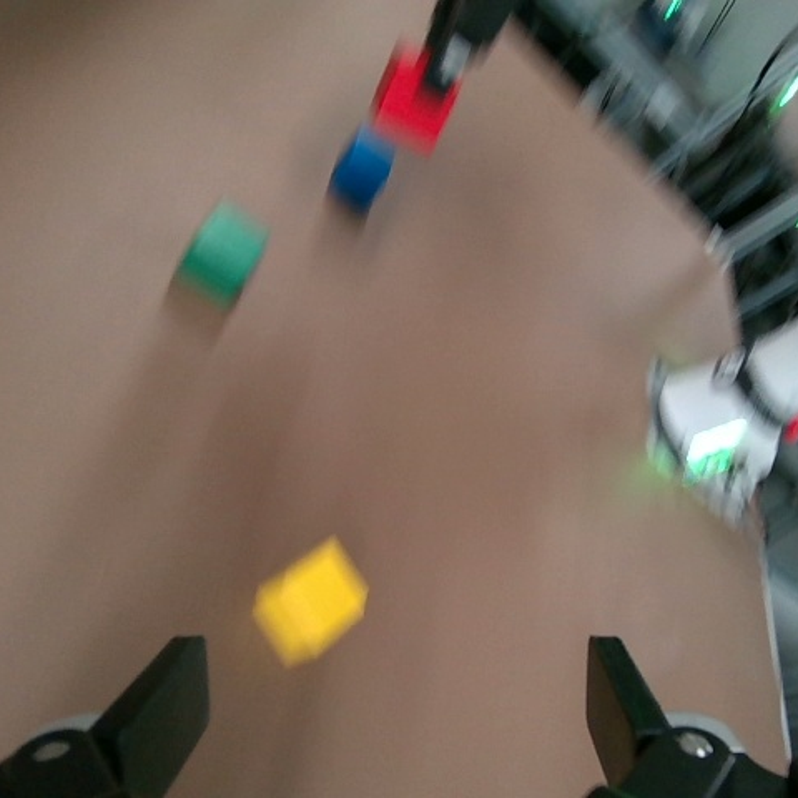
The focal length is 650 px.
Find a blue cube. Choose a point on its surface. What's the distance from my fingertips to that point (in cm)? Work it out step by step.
Where the fingertips would meet: at (400, 650), depth: about 16.4 cm
Blue cube: at (363, 168), depth: about 68.5 cm
Ahead = object depth - fingertip depth = 68.5 - 16.4 = 52.1 cm
Right of the fingertips: about -7.2 cm
Down from the fingertips: about -31.6 cm
Total distance = sqrt(ahead^2 + right^2 + down^2) = sqrt(52.1^2 + (-7.2)^2 + (-31.6)^2) = 61.4 cm
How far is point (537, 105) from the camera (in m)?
1.19
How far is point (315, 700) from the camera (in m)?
0.46
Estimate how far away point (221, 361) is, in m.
0.53
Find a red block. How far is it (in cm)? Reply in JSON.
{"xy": [413, 97], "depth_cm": 55.5}
